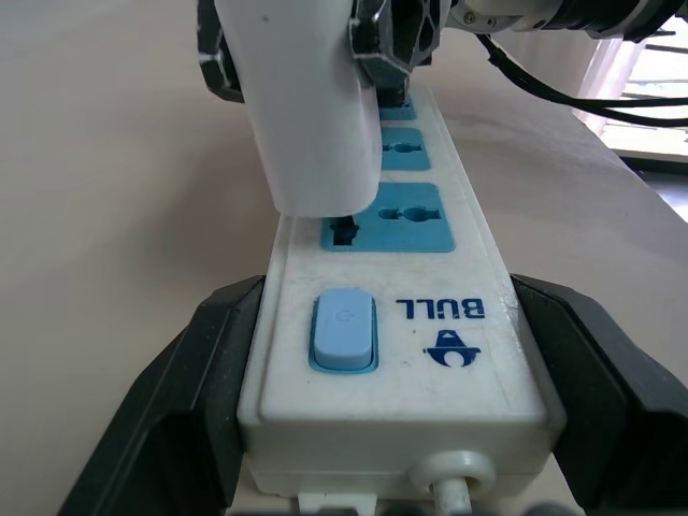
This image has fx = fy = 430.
The spot at [410, 189] farther than the white charger located at [306, 108] by? In inches, please. Return JSON. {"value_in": 2.1}
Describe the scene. A white power strip with blue sockets lies on a pale surface between two black gripper fingers. Above it, a robotic arm with dark jaws holds a rounded white object close to the sockets. Black cables and a bright window are visible at the upper right.
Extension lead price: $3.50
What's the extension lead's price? The extension lead costs $3.50.
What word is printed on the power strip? BULL, upside down
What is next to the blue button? A dark blue brand name and emblem are next to the blue button.
Estimate depth: the spot at [390, 178]. In inches, please. Return JSON. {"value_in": 5.2}
